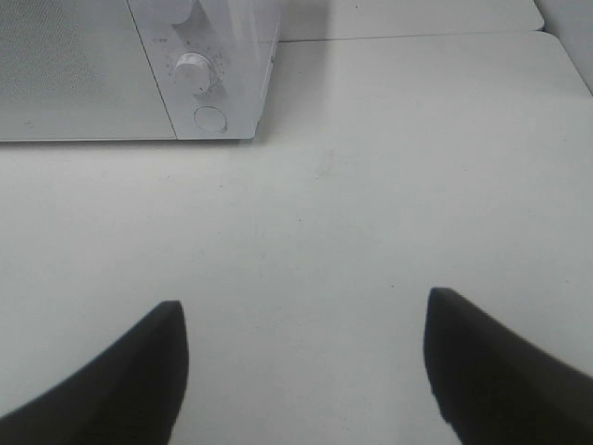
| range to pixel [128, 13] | 43.1 cm |
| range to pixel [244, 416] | 35.0 cm |
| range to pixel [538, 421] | 8.1 cm |
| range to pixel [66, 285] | 43.6 cm |
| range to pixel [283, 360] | 37.5 cm |
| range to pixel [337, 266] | 42.7 cm |
